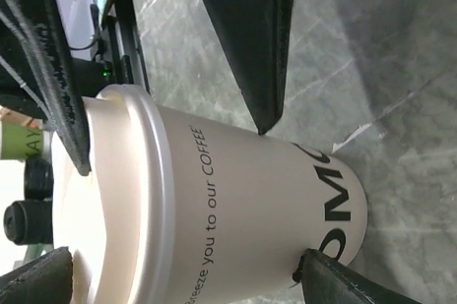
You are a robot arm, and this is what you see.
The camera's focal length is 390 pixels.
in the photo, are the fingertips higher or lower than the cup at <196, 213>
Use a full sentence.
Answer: In the photo, the fingertips appear lower than the cup at <196, 213>.
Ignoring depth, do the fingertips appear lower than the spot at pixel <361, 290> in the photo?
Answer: No.
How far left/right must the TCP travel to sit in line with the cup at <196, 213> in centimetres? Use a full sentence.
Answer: The horizontal offset in the image from the tool tip to the cup at <196, 213> is 0.4 cm right.
